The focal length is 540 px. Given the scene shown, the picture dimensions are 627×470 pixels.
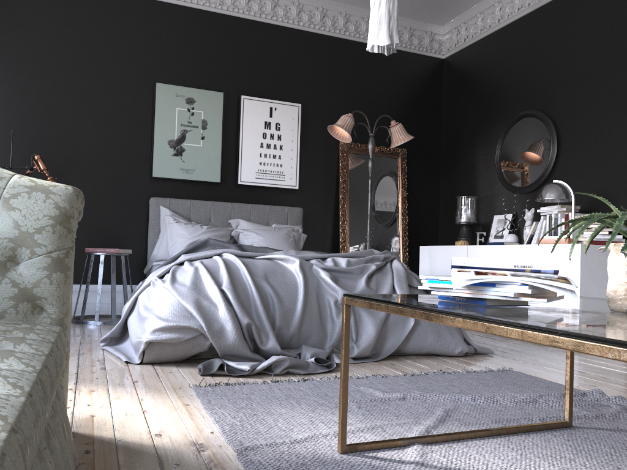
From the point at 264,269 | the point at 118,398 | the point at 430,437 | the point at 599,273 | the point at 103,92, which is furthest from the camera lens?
the point at 103,92

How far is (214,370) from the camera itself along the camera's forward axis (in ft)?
10.1

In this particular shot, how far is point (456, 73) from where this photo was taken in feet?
23.9

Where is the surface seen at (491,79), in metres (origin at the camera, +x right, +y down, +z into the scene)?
(2.17, -2.04, 6.63)

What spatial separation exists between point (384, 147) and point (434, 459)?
18.6ft

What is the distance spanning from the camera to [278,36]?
21.8 feet

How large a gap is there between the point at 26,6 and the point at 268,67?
2.63 metres

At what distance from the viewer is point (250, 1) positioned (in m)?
6.46

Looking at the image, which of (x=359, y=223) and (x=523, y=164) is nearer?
(x=523, y=164)

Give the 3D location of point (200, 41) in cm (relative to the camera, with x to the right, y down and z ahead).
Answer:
(-130, -236, 627)

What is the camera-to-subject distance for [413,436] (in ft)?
6.89

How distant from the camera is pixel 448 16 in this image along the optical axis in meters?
7.11

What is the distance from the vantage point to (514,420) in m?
2.37

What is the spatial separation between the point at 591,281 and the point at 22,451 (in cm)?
468

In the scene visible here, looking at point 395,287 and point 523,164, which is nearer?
point 395,287

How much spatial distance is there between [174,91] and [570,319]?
5.64m

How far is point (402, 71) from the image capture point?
7303mm

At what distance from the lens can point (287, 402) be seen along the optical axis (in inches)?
100

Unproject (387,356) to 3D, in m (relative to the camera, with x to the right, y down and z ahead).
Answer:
(0.54, 0.80, 3.91)

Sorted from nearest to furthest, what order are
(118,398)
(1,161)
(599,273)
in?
(118,398), (599,273), (1,161)

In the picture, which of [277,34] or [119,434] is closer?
[119,434]

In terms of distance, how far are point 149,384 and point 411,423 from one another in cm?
138

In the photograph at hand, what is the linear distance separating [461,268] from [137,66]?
5404 mm
